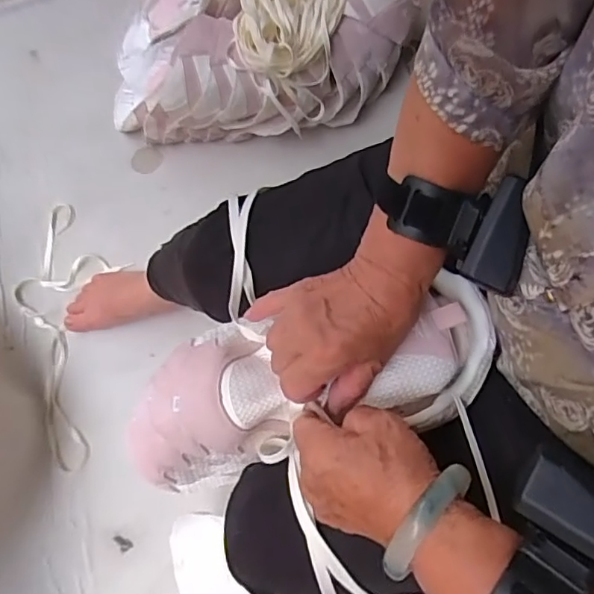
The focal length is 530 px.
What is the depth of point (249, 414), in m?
0.36
